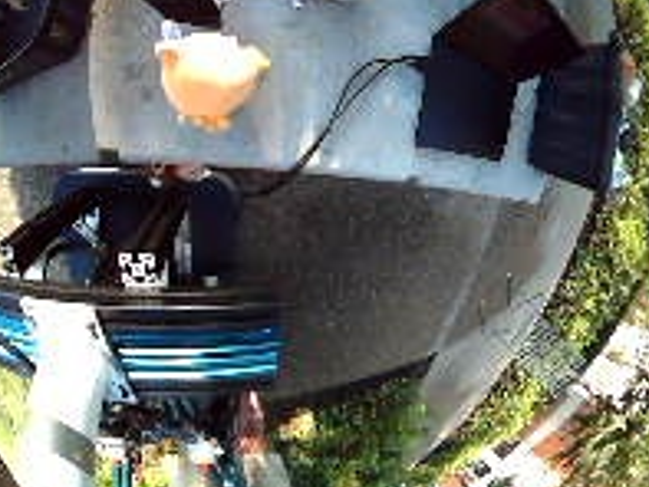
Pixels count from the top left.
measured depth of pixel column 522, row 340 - 3.2m.
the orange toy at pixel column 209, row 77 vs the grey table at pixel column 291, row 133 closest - The orange toy.
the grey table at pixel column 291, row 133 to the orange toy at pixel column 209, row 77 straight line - 0.2m.
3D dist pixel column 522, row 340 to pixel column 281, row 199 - 4.4m.
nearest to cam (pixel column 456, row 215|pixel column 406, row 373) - Pixel column 456, row 215.
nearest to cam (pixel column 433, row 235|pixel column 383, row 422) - Pixel column 433, row 235.
